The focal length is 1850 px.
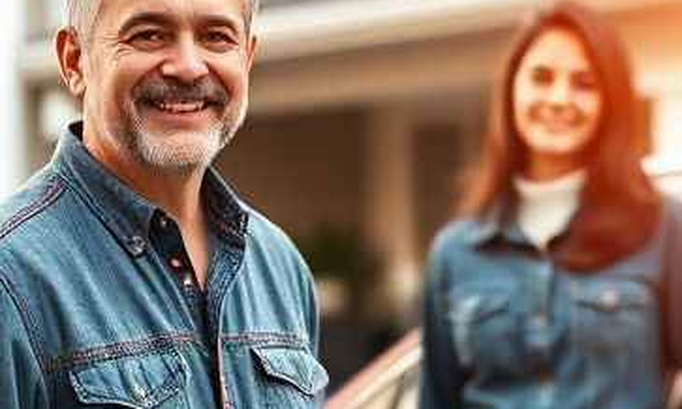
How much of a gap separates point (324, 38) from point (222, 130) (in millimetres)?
6760

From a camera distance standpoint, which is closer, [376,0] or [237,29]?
[237,29]

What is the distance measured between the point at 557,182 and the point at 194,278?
1381mm

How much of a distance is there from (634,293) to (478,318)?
1.02ft

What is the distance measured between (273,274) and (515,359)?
1055 mm

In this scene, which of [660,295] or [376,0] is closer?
[660,295]

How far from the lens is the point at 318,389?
248 centimetres

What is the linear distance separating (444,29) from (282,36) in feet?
3.37

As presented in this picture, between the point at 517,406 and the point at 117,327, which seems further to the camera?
the point at 517,406

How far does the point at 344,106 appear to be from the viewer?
508 inches

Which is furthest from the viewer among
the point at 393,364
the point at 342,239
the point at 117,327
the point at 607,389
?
the point at 342,239

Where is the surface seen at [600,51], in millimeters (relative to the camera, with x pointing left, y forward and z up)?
(-497, 3529, 294)

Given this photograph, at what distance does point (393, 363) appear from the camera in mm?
4128

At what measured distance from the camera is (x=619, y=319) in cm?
341

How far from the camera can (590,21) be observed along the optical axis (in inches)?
140

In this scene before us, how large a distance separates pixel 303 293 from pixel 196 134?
43 cm

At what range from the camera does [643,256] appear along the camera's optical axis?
3439 mm

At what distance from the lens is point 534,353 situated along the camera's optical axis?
3.46m

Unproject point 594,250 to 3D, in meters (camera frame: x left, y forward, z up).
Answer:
(-0.48, 3.45, -0.09)

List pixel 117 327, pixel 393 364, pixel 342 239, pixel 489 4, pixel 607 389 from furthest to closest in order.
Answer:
pixel 342 239
pixel 489 4
pixel 393 364
pixel 607 389
pixel 117 327

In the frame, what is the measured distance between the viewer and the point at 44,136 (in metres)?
10.4

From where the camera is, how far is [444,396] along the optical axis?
12.0 ft

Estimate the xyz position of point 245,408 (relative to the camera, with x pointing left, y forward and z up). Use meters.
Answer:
(0.12, 2.31, -0.25)
